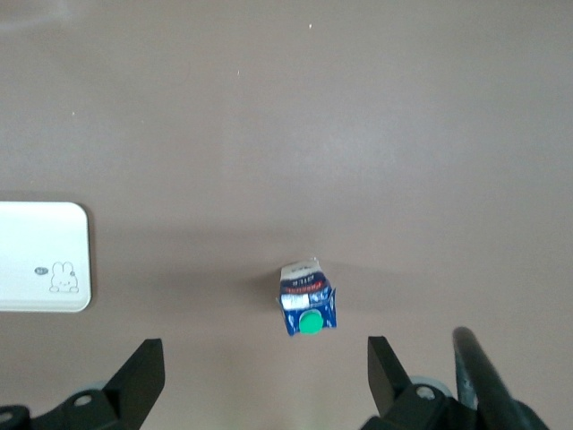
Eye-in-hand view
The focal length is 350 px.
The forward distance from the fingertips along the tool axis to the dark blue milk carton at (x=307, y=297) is 31.9cm.
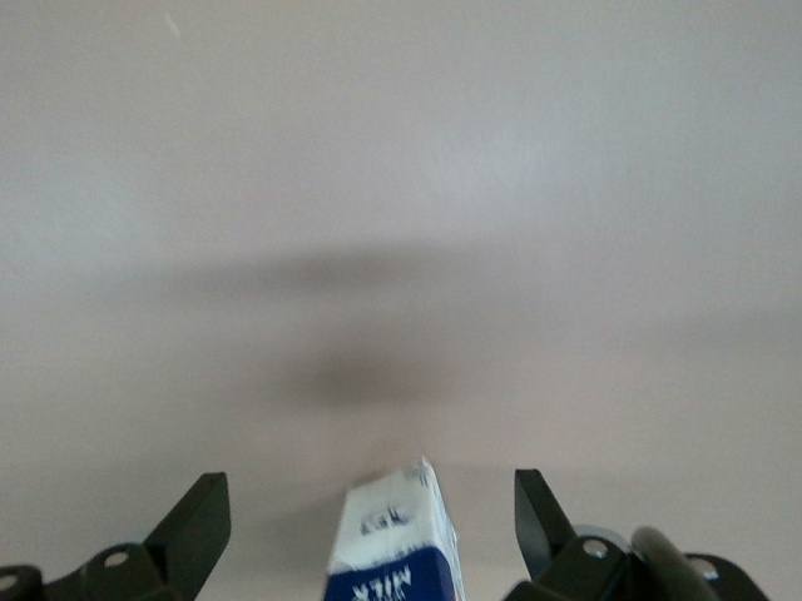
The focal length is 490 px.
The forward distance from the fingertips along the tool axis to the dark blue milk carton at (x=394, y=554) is 11.4cm.
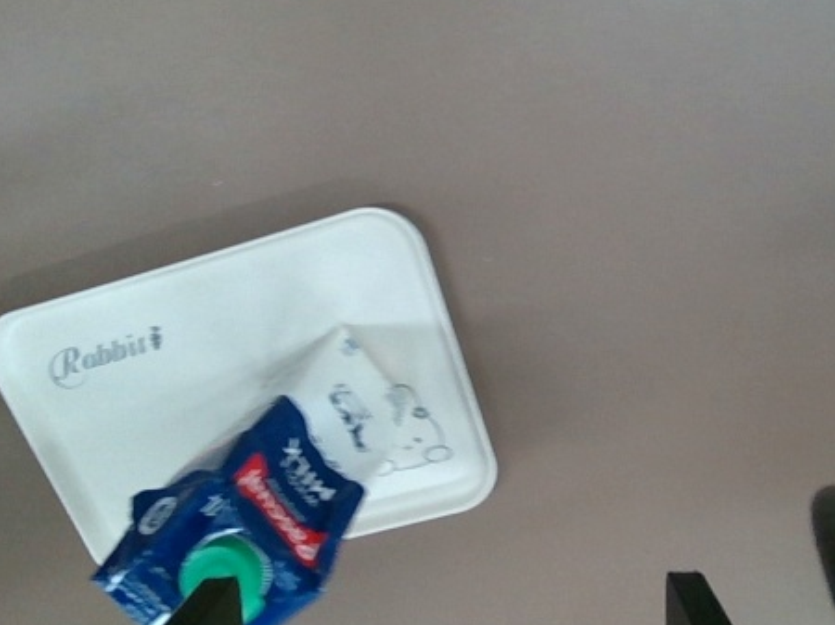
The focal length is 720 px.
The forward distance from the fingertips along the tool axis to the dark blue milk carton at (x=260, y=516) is 14.1cm.
